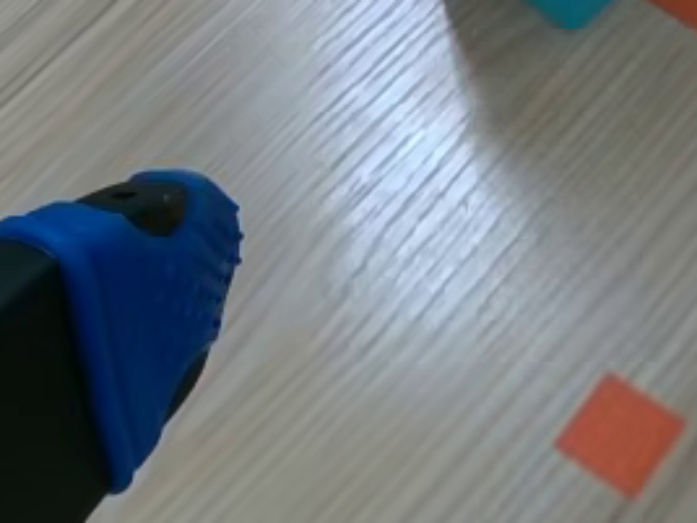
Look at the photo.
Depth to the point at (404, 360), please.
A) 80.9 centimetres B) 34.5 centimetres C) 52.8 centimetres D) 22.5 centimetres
D
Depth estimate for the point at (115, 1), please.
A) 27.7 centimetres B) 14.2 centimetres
A
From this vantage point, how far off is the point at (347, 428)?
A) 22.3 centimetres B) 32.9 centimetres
A
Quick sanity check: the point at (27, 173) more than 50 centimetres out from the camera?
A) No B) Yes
A
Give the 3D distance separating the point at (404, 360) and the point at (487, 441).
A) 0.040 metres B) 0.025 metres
B
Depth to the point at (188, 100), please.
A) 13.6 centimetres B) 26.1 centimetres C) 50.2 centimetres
B
